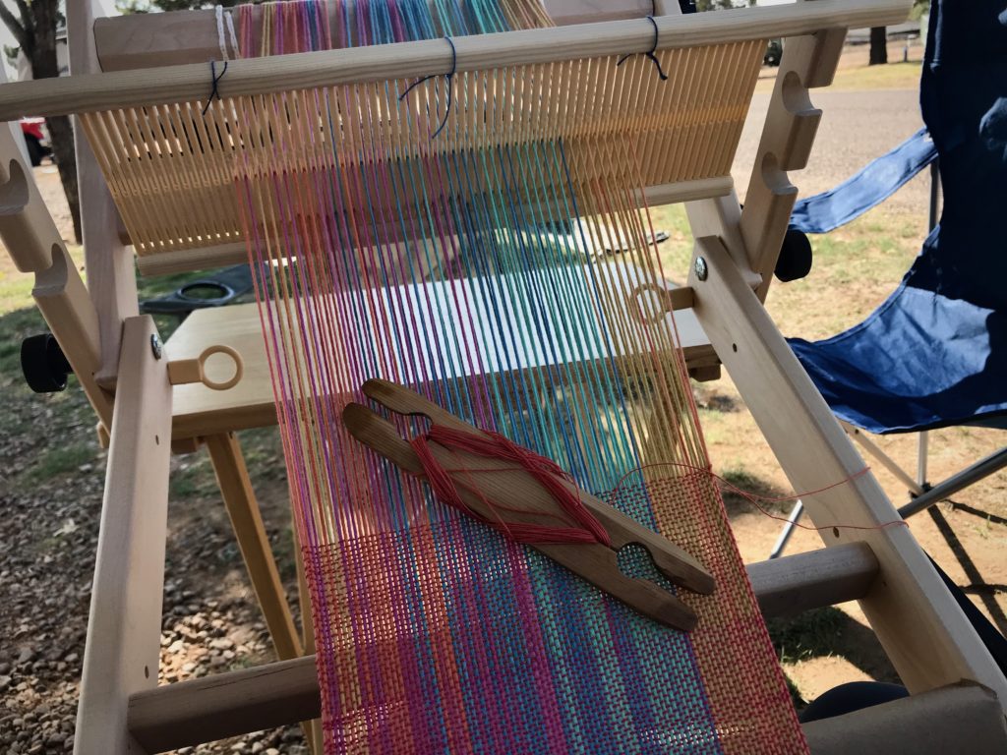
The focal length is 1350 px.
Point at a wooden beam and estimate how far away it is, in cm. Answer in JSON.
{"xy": [241, 249], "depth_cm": 86.0}
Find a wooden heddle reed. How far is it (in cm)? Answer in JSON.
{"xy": [384, 126], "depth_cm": 83.8}
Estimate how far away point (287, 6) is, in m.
0.864
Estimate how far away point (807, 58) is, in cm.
81.6
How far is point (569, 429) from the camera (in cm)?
79.6
